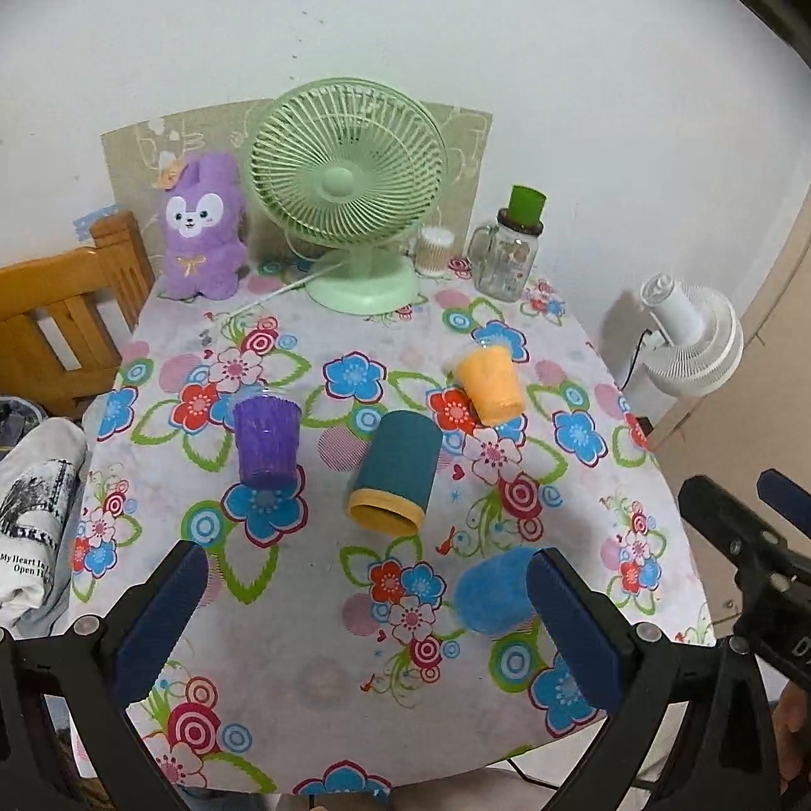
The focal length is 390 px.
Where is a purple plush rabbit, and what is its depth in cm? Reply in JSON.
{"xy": [202, 226], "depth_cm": 45.1}
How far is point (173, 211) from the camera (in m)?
0.437
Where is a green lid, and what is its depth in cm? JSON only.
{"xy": [527, 206], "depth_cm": 44.6}
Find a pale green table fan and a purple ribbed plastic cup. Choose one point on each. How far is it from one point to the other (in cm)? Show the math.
Pale green table fan: pixel (347, 192), depth: about 33.9 cm
Purple ribbed plastic cup: pixel (268, 440), depth: about 33.8 cm
Difference across the image: about 26.3 cm
Depth difference = 33.9 - 33.8 = 0.1 cm
Straight-line distance = sqrt(difference across the image^2 + depth difference^2) = sqrt(26.3^2 + 0.1^2) = 26.3 cm
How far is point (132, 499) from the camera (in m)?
0.352
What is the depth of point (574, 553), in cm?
34.5
